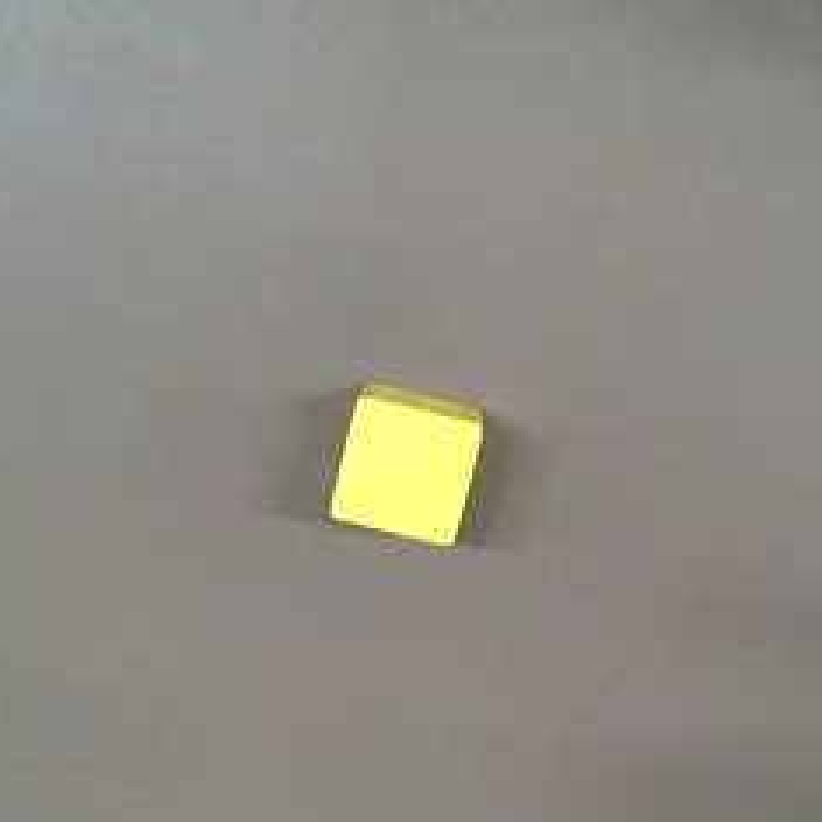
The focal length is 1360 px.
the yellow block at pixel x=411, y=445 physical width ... 50 millimetres
